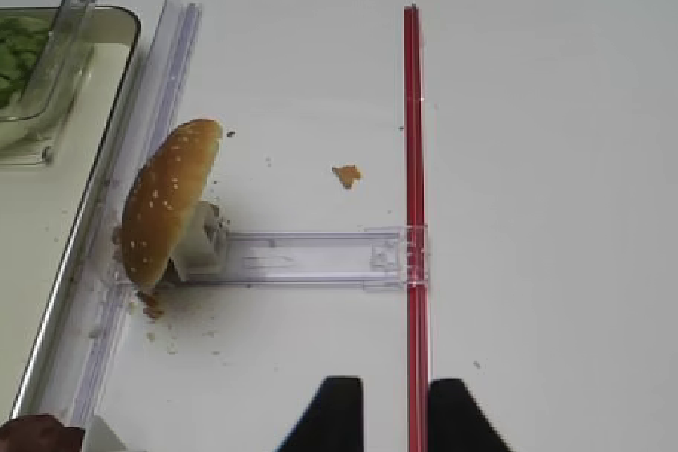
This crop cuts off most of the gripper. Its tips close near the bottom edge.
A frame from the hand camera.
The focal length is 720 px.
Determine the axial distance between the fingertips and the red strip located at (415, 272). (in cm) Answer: 26.7
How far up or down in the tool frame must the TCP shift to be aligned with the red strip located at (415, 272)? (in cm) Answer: 9.4 down
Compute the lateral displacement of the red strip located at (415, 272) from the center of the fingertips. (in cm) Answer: 1.2 to the right
